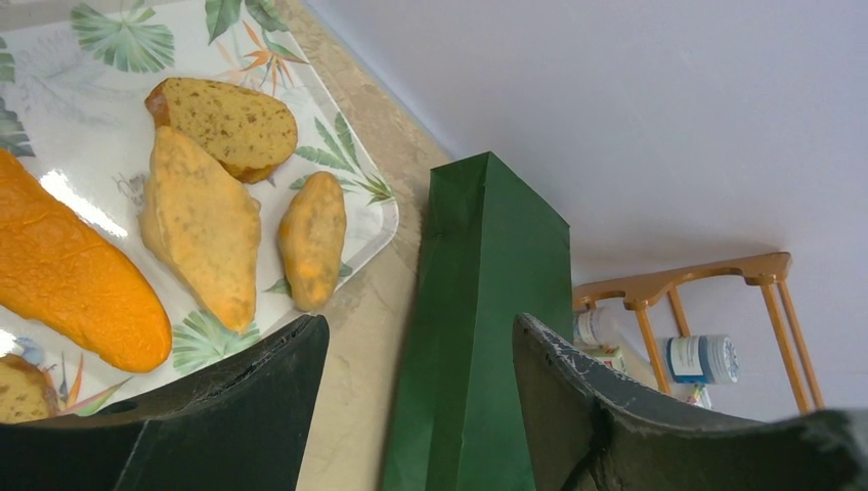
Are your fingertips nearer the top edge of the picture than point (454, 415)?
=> yes
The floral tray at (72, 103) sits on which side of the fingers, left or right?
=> left
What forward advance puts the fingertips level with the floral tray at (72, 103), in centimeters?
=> 21.7cm
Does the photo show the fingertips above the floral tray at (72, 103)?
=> no
